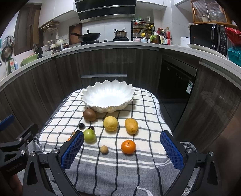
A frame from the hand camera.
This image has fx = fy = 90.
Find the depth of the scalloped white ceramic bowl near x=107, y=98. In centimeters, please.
54.1 cm
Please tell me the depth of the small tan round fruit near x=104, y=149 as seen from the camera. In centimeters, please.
26.3 cm
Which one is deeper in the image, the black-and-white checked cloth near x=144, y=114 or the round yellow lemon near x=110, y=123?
the black-and-white checked cloth
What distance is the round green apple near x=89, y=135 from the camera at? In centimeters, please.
28.4 cm
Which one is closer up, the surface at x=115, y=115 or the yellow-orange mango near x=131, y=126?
the yellow-orange mango near x=131, y=126
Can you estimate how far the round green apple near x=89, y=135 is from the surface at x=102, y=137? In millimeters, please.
59 mm
